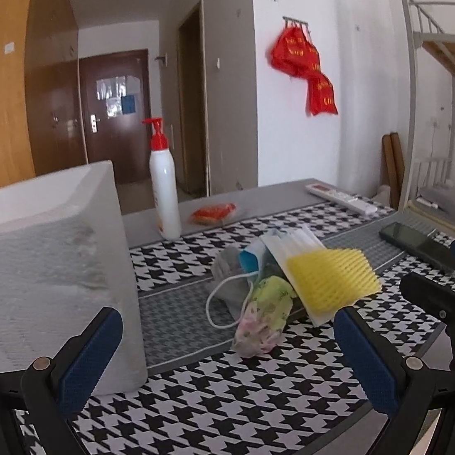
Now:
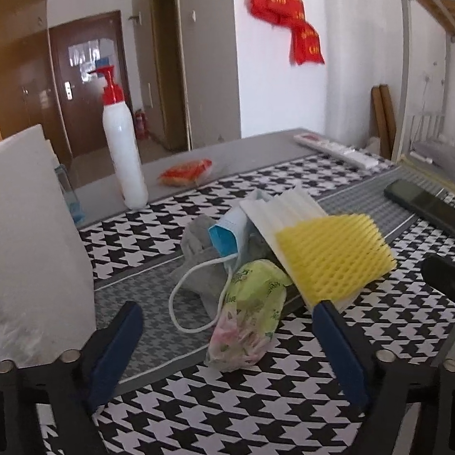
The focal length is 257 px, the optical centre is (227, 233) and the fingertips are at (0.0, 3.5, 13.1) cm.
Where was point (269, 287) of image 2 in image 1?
[280, 295]
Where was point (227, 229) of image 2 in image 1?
[252, 253]
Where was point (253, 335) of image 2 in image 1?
[267, 329]
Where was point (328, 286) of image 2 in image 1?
[326, 301]
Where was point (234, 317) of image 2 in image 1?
[255, 312]
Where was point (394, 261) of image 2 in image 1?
[381, 286]
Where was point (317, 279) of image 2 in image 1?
[317, 296]
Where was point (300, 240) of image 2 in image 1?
[305, 265]
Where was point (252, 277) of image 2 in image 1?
[269, 286]
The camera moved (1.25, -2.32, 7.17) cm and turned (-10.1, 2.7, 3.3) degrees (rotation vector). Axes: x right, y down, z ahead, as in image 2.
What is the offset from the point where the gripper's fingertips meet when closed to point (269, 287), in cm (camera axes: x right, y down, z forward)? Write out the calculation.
Match in image 1: (280, 295)
Lens distortion: small
Without the rotation = (280, 295) rotated by (10.1, -2.7, -3.3) degrees = (268, 246)
Disparity in y = 246 − 287 = -41 px
Pixels from centre = 246 − 233 = 13 px
Depth = (focal length × move down − pixels from centre × move ahead) / disparity = (257 × (-2.32) − 13 × 7.17) / (-41) = (-596.24 − 93.21) / (-41) = -689.45 / (-41) = 16.8 cm
Right of the camera = (x − centre x) × depth / focal length = (269 − 227) × 16.8 / 257 = 2.7 cm
Down from the camera = (y − centre y) × depth / focal length = (287 − 233) × 16.8 / 257 = 3.5 cm
From the fingertips = (right, down, depth) − fingertips = (2.7, 3.5, 16.8) − (0.0, 3.5, 13.1) = (2.7, 0.0, 3.7) cm
Would closing now pinch that exact spot? no
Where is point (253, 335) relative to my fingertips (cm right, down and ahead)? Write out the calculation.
Match in image 1: (267, 329)
Lens distortion: small
Without the rotation = (267, 329) rotated by (10.1, -2.7, -3.3) degrees = (257, 278)
Disparity in y = 278 − 335 = -57 px
Pixels from centre = 278 − 233 = 45 px
Depth = (focal length × move down − pixels from centre × move ahead) / disparity = (257 × (-2.32) − 45 × 7.17) / (-57) = (-596.24 − 322.65) / (-57) = -918.89 / (-57) = 16.1 cm
Right of the camera ≈ 1.7 cm
Down from the camera ≈ 6.8 cm
From the fingertips = (right, down, depth) − fingertips = (1.7, 6.8, 16.1) − (0.0, 3.5, 13.1) = (1.7, 3.3, 3.0) cm
Would closing now pinch that exact spot? no
